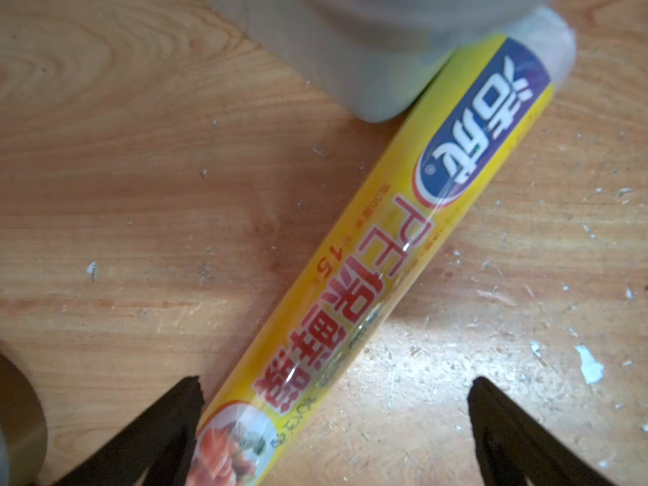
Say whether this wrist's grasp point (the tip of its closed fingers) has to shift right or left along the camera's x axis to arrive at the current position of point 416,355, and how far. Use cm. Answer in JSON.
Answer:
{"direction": "right", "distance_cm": 4.6}

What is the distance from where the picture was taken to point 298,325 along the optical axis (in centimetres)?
10.5

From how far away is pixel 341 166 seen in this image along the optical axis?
0.133 metres

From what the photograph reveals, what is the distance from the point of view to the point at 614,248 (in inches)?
4.78

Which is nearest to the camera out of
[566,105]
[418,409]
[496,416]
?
[496,416]

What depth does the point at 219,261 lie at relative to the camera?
14.7 cm

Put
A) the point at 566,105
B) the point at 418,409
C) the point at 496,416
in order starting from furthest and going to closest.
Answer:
the point at 418,409, the point at 566,105, the point at 496,416

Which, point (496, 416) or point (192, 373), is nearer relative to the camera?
point (496, 416)

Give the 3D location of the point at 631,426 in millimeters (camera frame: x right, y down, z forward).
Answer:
(147, 82, 129)

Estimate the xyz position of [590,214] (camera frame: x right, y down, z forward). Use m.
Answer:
(0.121, -0.012, 0.121)

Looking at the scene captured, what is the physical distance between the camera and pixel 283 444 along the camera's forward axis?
0.116 meters

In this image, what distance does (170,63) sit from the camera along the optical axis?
138 millimetres

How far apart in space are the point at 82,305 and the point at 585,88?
0.907ft

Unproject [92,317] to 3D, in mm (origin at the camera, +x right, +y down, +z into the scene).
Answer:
(-135, 41, 161)

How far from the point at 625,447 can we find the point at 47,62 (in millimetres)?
348

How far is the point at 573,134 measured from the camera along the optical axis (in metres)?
0.118

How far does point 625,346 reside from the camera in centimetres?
12.6

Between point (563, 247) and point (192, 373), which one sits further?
point (192, 373)

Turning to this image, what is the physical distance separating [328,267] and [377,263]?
0.019 metres

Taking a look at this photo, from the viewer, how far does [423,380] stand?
0.140 meters

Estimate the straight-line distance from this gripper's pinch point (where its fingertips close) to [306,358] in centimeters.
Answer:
1.4

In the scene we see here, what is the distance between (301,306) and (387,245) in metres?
0.040

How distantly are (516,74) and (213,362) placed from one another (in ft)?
0.593

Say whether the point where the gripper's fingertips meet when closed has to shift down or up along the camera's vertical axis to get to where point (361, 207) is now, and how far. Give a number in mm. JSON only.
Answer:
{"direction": "up", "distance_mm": 61}

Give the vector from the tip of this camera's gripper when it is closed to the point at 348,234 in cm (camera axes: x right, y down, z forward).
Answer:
(0.8, -5.2, 0.6)

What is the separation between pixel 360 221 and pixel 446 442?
0.403 ft

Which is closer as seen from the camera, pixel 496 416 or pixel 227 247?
pixel 496 416
